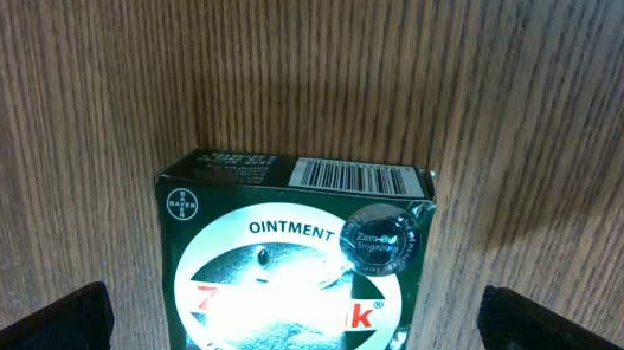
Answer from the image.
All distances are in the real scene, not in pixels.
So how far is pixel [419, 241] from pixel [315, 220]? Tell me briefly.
roughly 2.3 cm
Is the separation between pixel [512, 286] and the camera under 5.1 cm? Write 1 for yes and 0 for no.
0
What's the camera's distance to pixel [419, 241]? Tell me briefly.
Depth: 8.6 cm.
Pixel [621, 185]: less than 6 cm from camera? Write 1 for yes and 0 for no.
0
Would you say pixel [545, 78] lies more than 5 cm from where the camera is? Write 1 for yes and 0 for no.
1
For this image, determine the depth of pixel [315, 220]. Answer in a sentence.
It's 8.7 cm away.
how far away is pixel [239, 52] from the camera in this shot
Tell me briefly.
10.1 cm or so.
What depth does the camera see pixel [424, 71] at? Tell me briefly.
Close to 9.6 cm.
